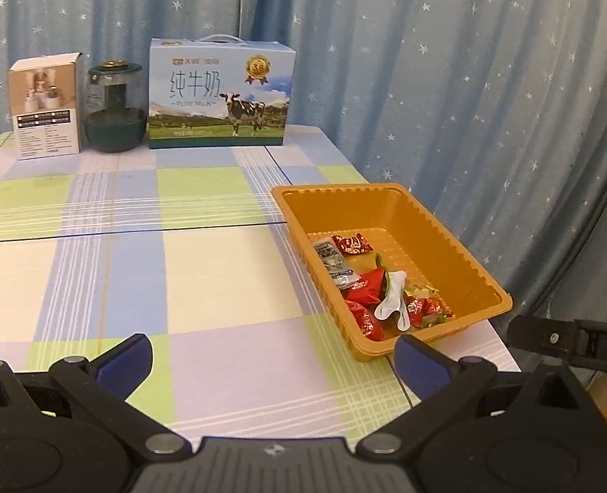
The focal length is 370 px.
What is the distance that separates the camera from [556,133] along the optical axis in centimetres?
90.0

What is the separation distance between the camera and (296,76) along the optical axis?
0.85 metres

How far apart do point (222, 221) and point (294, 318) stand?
0.19m

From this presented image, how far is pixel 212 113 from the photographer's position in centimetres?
66.7

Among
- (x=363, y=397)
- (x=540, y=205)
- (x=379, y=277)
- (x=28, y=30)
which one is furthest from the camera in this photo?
(x=540, y=205)

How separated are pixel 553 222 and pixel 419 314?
1108 millimetres

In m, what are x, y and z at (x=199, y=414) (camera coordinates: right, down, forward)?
(-0.088, 0.147, 0.292)

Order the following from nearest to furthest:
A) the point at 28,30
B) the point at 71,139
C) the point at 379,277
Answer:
the point at 379,277
the point at 71,139
the point at 28,30

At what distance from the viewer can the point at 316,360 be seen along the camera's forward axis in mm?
365

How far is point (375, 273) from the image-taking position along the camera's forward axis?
1.451ft

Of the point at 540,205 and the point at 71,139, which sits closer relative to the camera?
the point at 71,139

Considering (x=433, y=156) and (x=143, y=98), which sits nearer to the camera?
(x=143, y=98)

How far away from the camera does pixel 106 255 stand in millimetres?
419

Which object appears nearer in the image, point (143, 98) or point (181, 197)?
point (181, 197)

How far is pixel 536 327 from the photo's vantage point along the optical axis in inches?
6.83

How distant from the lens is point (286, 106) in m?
0.71

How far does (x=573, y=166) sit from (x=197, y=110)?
1070 mm

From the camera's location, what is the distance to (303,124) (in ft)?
3.08

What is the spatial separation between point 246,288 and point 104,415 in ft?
1.20

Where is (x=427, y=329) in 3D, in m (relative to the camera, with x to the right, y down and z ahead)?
(0.118, 0.078, 0.333)

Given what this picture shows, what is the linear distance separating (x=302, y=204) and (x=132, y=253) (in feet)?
0.77

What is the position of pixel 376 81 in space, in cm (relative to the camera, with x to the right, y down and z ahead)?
(19.4, -42.2, 87.8)
